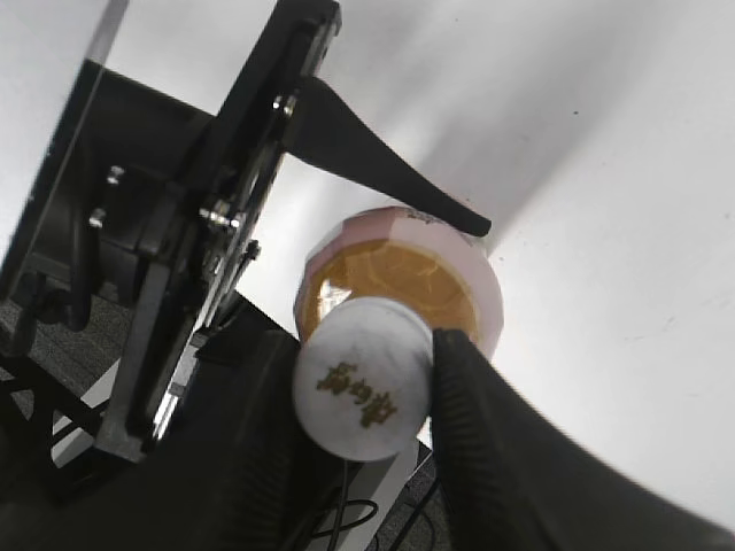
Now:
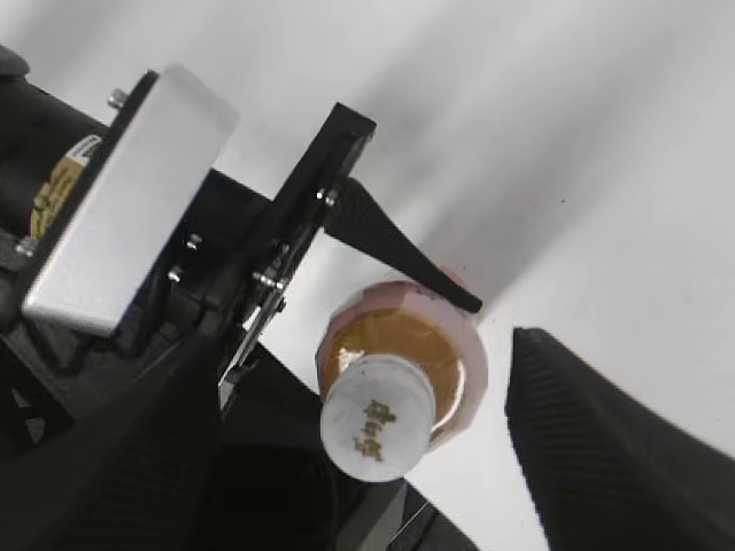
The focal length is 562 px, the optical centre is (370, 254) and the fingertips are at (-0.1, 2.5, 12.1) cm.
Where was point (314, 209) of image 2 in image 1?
[270, 123]
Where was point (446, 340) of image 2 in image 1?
[450, 274]
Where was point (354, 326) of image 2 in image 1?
[333, 266]
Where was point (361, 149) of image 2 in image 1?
[325, 43]
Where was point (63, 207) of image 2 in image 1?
out of view
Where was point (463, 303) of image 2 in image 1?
[467, 226]
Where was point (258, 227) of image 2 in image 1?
[202, 152]
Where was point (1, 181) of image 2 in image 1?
out of view
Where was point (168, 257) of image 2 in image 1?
[87, 199]
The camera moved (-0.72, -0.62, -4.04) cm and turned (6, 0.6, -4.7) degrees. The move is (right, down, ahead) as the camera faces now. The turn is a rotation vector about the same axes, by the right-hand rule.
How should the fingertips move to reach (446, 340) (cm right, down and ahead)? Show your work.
Match in image 1: (450, 274)
Lens distortion: small
With the camera's turn undone = (450, 274) rotated by (-6, -0.6, 4.7) degrees = (440, 340)
Parallax in x = 440 - 446 = -6 px, too small to triangulate
Depth: about 19.3 cm
Right of the camera = (x - centre x) * depth / focal length = (446 - 370) * 19.3 / 562 = 2.6 cm
Down from the camera = (y - centre y) * depth / focal length = (340 - 254) * 19.3 / 562 = 3.0 cm
Offset = (right, down, depth) - fingertips = (2.6, 3.0, 19.3) - (-0.1, 2.5, 12.1) = (2.7, 0.5, 7.2) cm
Between the fingers? no
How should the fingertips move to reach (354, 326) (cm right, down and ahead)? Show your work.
Match in image 1: (333, 266)
Lens distortion: small
With the camera's turn undone = (333, 266) rotated by (-6, -0.6, 4.7) degrees = (323, 322)
Parallax in x = 323 - 354 = -31 px
Pixels from centre = 323 - 370 = -47 px
Depth = (focal length * move right - pixels from centre * move ahead) / parallax = (562 * (-0.72) - (-47) * (-4.04)) / (-31) = (-404.64 - 189.88) / (-31) = -594.52 / (-31) = 19.2 cm
Right of the camera = (x - centre x) * depth / focal length = (354 - 370) * 19.2 / 562 = -0.5 cm
Down from the camera = (y - centre y) * depth / focal length = (326 - 254) * 19.2 / 562 = 2.5 cm
Offset = (right, down, depth) - fingertips = (-0.5, 2.5, 19.2) - (-0.1, 2.5, 12.1) = (-0.4, 0.0, 7.1) cm
Between the fingers? no
